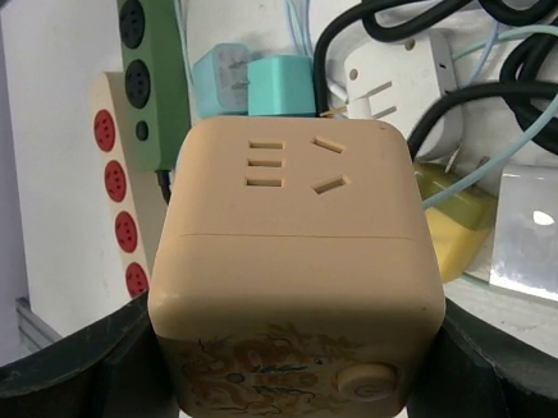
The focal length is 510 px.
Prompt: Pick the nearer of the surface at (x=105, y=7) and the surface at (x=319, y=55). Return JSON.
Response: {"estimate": "surface at (x=319, y=55)"}

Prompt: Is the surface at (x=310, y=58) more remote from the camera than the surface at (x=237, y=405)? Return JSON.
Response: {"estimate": true}

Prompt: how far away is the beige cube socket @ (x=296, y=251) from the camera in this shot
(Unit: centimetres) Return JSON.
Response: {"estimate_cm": 9.6}

